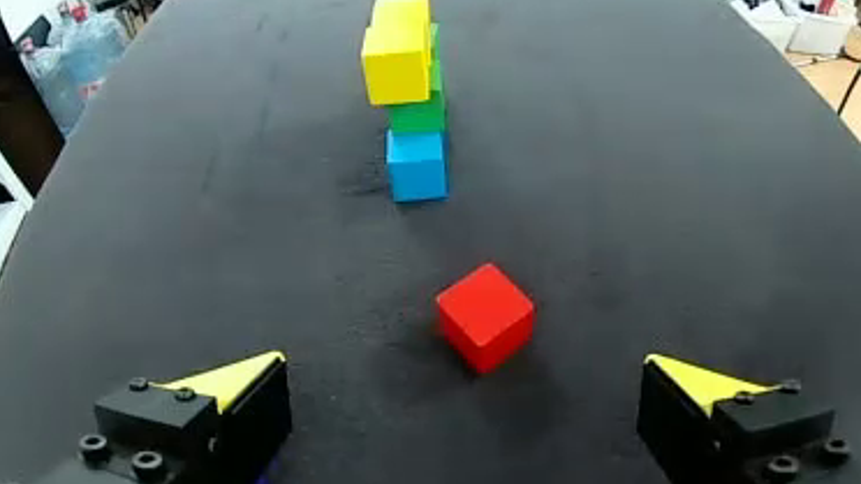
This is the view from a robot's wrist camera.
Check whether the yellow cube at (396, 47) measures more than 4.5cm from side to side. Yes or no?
no

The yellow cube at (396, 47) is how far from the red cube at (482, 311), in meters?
They're about 0.128m apart.

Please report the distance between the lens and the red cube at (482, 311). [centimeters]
It's about 19.5cm away.

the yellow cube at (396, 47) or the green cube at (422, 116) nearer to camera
That's the yellow cube.

